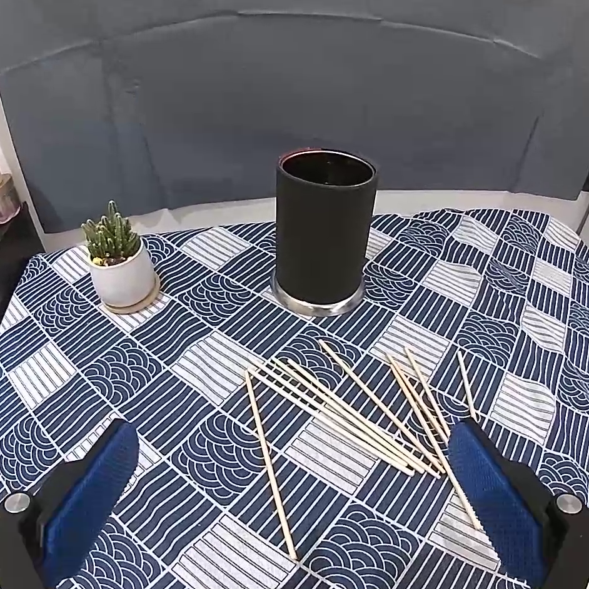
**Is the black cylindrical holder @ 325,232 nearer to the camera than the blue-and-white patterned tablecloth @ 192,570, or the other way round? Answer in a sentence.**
When the blue-and-white patterned tablecloth @ 192,570 and the black cylindrical holder @ 325,232 are compared by distance to the camera, the closer is the blue-and-white patterned tablecloth.

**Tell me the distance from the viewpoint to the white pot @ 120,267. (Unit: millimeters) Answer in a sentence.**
The estimated depth of the white pot @ 120,267 from the camera is 395 mm.

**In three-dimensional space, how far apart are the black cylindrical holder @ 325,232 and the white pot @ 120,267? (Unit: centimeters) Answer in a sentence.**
Taking depth into account, the black cylindrical holder @ 325,232 and the white pot @ 120,267 are 22.6 cm apart.

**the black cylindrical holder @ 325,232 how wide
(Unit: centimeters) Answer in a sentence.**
A gripper closing on the black cylindrical holder @ 325,232 needs an opening of about 10.1 cm.

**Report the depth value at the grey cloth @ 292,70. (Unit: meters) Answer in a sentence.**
The camera sees the grey cloth @ 292,70 at a depth of 0.476 m.

